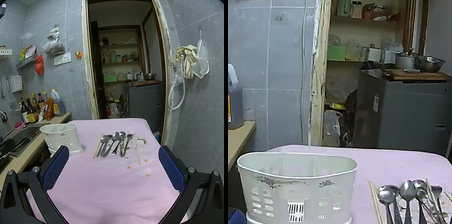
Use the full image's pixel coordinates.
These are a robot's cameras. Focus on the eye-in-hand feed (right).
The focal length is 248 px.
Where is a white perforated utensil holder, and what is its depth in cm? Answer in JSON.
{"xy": [297, 193], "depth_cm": 35.1}
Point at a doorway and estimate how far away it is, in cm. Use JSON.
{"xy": [404, 22], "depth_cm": 197.0}
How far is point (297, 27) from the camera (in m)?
0.772
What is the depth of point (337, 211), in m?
0.386
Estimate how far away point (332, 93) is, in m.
2.163
